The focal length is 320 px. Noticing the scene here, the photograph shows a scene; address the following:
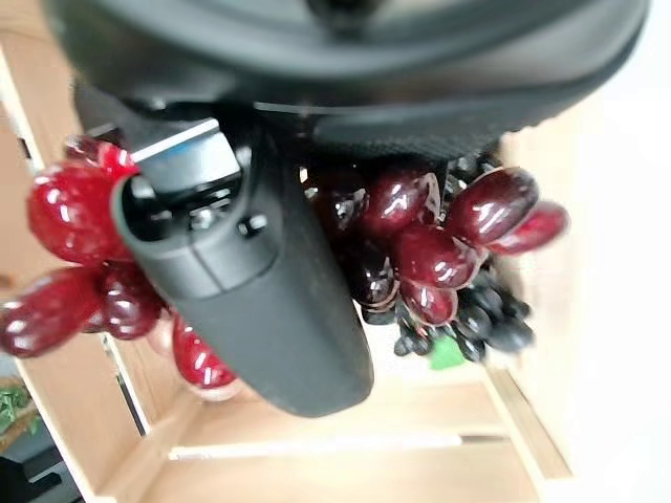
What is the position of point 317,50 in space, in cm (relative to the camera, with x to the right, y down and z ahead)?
(-0.2, -2.8, 4.2)

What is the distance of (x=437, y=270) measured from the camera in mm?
87

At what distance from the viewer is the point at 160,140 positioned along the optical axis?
0.170 ft

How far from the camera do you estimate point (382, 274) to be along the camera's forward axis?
9.3 cm

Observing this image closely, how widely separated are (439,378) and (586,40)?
281 mm

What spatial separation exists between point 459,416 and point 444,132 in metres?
0.261

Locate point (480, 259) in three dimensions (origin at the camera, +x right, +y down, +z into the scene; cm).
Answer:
(4.6, 0.0, 9.9)

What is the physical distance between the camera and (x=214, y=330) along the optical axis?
0.203 feet

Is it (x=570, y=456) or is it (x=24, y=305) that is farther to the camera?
(x=570, y=456)

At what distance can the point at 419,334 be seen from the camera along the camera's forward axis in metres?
0.246

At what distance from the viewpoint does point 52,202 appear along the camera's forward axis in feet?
0.249

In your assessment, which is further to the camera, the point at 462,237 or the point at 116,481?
the point at 116,481

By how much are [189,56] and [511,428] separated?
11.23 inches

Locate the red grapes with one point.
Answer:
(430, 253)

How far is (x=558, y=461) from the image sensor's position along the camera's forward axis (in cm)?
19.4

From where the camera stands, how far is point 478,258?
0.315 ft

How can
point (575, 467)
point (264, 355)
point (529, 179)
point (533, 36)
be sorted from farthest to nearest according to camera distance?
point (575, 467) → point (529, 179) → point (264, 355) → point (533, 36)

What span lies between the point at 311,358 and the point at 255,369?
13 mm
